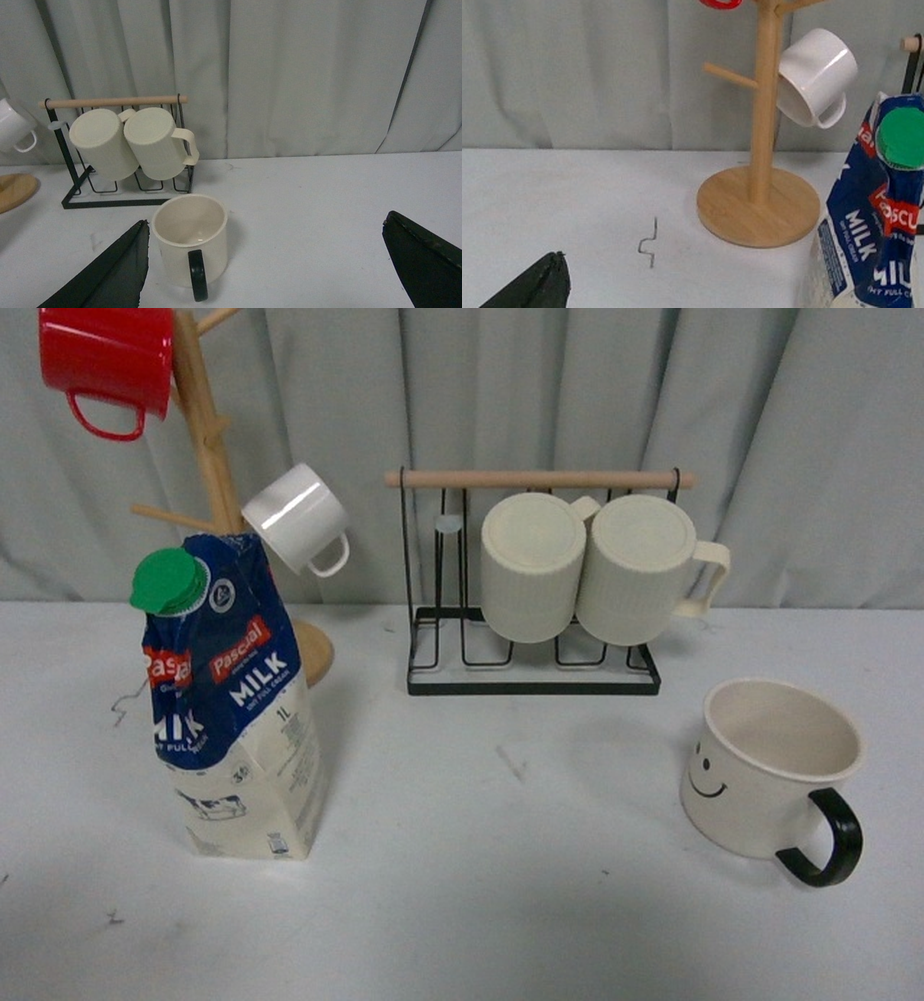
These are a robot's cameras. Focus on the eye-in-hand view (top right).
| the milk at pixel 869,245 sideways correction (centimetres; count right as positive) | +7.4 |
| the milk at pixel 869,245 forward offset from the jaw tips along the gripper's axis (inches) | 5.7 |
